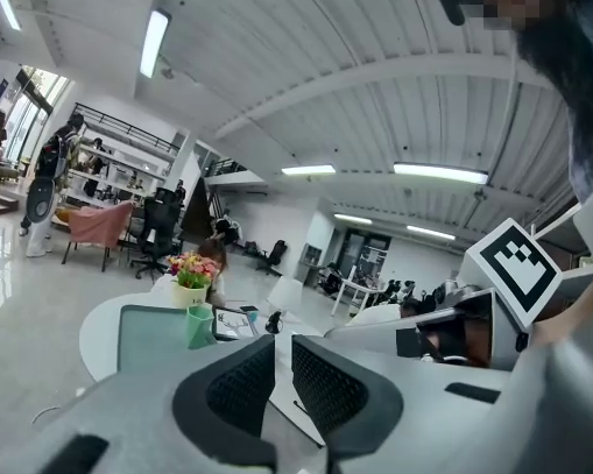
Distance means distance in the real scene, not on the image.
**Question:** How far from the spot at 308,209 is the spot at 371,139?
**Answer:** 305 cm

**Question:** how far away is the spot at 371,139 from the camera in this shot
**Answer:** 237 cm

**Question:** Find the depth of the spot at 346,156.
**Answer:** 303 cm

**Question:** distance from the spot at 197,298 to the spot at 266,162?
**Answer:** 424 cm

**Question:** How far from the camera would you say the spot at 266,162 is?
**Answer:** 420 cm

**Question:** Please identify which of the spot at 197,298 and the spot at 152,248 is nearest the camera.
**Answer:** the spot at 197,298

**Question:** I'm trying to tell which is farther from the camera, the spot at 308,209 or the spot at 131,271.
**Answer:** the spot at 308,209

